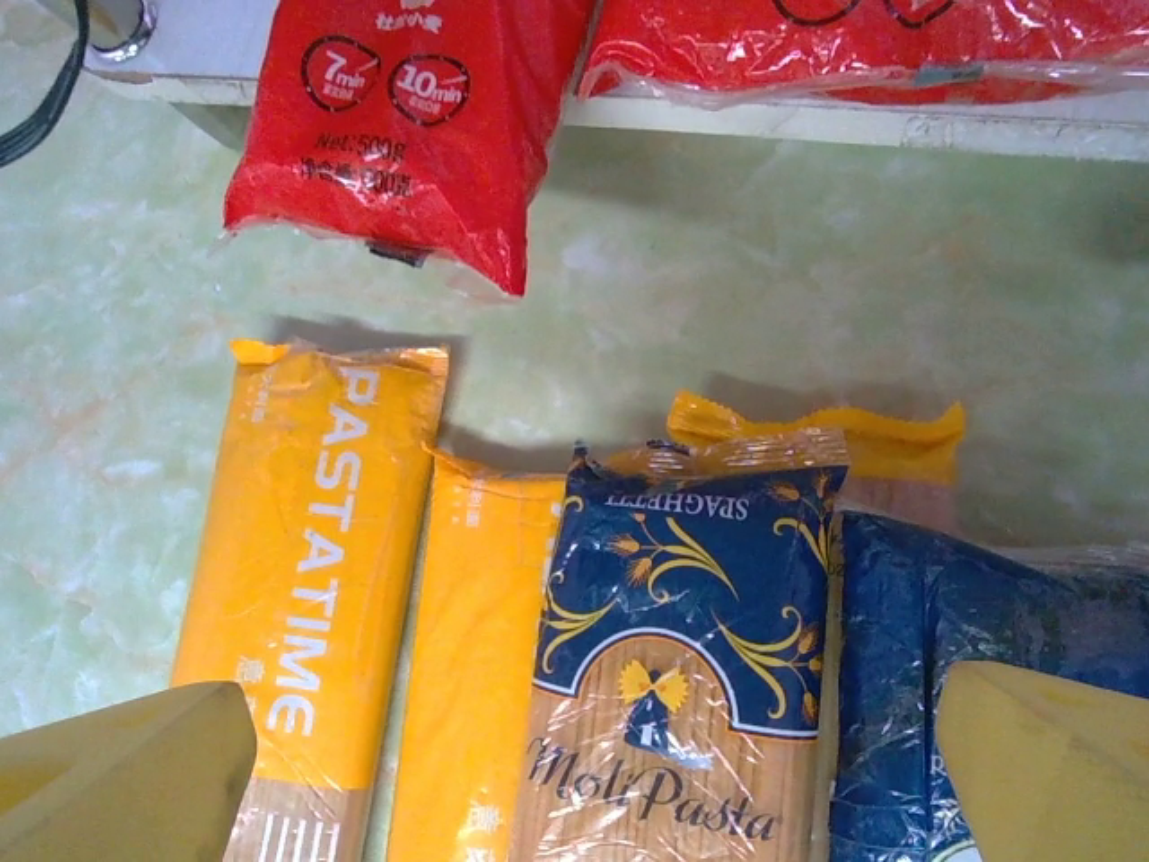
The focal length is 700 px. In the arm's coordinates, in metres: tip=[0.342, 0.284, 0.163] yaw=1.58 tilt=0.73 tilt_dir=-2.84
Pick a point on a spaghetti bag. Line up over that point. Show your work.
Spaghetti bag: pixel (672, 737)
Spot straight below the gripper: (687, 661)
Gap right in the picture ≈ -0.005 m
Gap up in the picture ≈ -0.019 m
Picture right, in the arm's axes = (cos(yaw), sin(yaw)) = (cos(1.58), sin(1.58)) = (-0.009, 1.000)
Picture up, in the arm's axes = (-sin(yaw), cos(yaw)) = (-1.000, -0.009)
Move = gap right × picture right + gap up × picture up = -0.005 × (-0.009, 1.000) + (-0.019) × (-1.000, -0.009) = (0.019, -0.005) m
Target = tip + move = (0.342, 0.284) + (0.019, -0.005) = (0.361, 0.279) m
Length of the move = √(0.019² + (-0.005)²) = 0.01965 m
Lined up before moving (within 0.02 m)? 0.01965 < 0.02, so yes
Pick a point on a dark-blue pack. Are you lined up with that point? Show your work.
Dark-blue pack: pixel (930, 602)
Spot straight below the gripper: (687, 661)
Gap right in the picture ≈ 0.060 m
Gap up in the picture ≈ 0.013 m
Picture right, in the arm's axes = (cos(yaw), sin(yaw)) = (cos(1.58), sin(1.58)) = (-0.009, 1.000)
Picture up, in the arm's axes = (-sin(yaw), cos(yaw)) = (-1.000, -0.009)
Move = gap right × picture right + gap up × picture up = 0.060 × (-0.009, 1.000) + 0.013 × (-1.000, -0.009) = (-0.014, 0.060) m
Target = tip + move = (0.342, 0.284) + (-0.014, 0.060) = (0.328, 0.344) m
Length of the move = √((-0.014)² + 0.060²) = 0.062 m
Lined up (within 0.02 m)? 0.062 ≥ 0.02, so no
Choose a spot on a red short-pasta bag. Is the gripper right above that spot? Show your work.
Red short-pasta bag: pixel (404, 121)
Spot straight below the gripper: (687, 661)
Gap right in the picture ≈ -0.053 m
Gap up in the picture ≈ 0.129 m
Picture right, in the arm's axes = (cos(yaw), sin(yaw)) = (cos(1.58), sin(1.58)) = (-0.009, 1.000)
Picture up, in the arm's axes = (-sin(yaw), cos(yaw)) = (-1.000, -0.009)
Move = gap right × picture right + gap up × picture up = -0.053 × (-0.009, 1.000) + 0.129 × (-1.000, -0.009) = (-0.129, -0.054) m
Target = tip + move = (0.342, 0.284) + (-0.129, -0.054) = (0.213, 0.230) m
Length of the move = √((-0.129)² + (-0.054)²) = 0.140 m
Lined up (within 0.02 m)? 0.140 ≥ 0.02, so no
